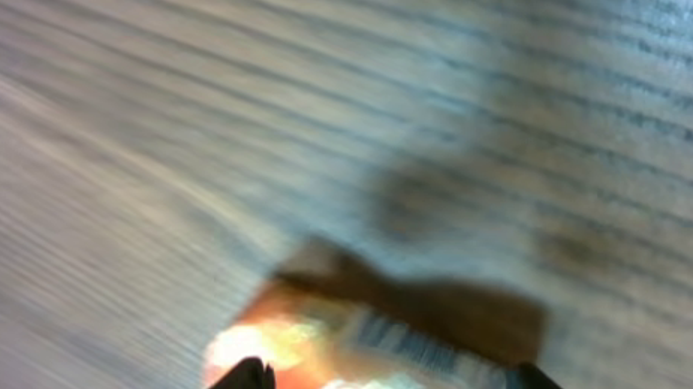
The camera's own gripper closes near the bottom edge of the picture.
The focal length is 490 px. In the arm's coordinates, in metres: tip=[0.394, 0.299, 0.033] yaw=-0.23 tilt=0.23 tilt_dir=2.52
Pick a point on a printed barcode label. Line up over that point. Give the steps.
Printed barcode label: pixel (377, 335)
Going straight down, the gripper lands at: (428, 300)
Offset right in the image ≈ -0.012 m
Offset up in the image ≈ -0.007 m
Image right, in the arm's axes = (cos(yaw), sin(yaw)) = (cos(-0.23), sin(-0.23)) = (0.974, -0.228)
Image up, in the arm's axes = (-sin(yaw), cos(yaw)) = (0.228, 0.974)
Move = offset right × image right + offset up × image up = -0.012 × (0.974, -0.228) + (-0.007) × (0.228, 0.974) = (-0.013, -0.004) m
New position = tip + move = (0.394, 0.299) + (-0.013, -0.004) = (0.381, 0.295) m
Distance to move = √((-0.013)² + (-0.004)²) = 0.014 m
Already lined up (within 0.02 m)? 0.014 < 0.02, so yes
